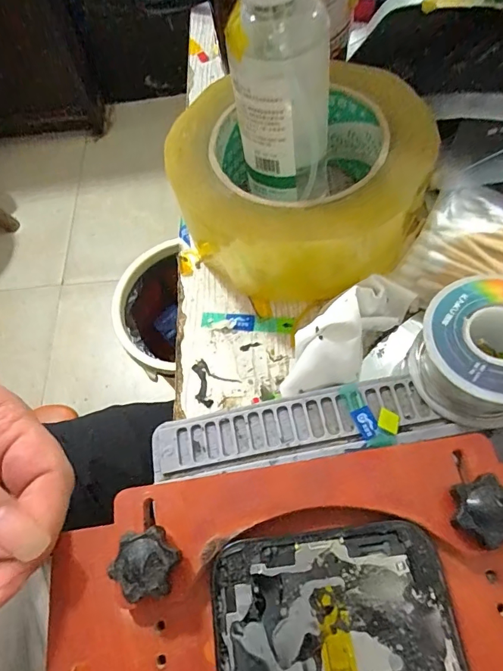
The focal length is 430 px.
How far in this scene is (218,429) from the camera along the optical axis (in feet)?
0.627

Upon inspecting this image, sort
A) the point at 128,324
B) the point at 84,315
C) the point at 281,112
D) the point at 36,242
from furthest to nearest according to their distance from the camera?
the point at 36,242
the point at 84,315
the point at 128,324
the point at 281,112

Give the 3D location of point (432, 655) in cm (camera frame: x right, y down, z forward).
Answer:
(5.7, 10.1, 13.2)

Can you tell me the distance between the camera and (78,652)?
0.475 feet

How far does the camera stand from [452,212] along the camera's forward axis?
0.191 metres

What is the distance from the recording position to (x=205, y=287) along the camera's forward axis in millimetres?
232

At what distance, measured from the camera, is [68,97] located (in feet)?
3.930

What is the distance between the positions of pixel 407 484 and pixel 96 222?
4.208 ft

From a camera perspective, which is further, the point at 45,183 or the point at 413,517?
the point at 45,183

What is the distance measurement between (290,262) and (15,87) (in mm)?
1273

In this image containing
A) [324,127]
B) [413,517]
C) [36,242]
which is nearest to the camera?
[413,517]

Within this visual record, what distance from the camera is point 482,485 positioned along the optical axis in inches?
5.71

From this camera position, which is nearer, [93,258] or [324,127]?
[324,127]

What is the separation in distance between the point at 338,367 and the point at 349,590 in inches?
3.42

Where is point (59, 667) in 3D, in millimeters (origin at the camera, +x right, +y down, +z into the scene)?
(-66, 114, 143)

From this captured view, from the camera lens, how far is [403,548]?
0.482 ft

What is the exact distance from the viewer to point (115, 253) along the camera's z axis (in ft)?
3.956

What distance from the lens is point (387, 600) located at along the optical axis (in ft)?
0.458

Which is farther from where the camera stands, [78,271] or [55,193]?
[55,193]

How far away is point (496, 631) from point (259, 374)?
0.130 meters

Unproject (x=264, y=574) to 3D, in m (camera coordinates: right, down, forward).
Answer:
(0.004, 0.082, 0.146)

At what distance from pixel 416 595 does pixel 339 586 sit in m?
0.025

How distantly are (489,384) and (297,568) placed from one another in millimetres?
94
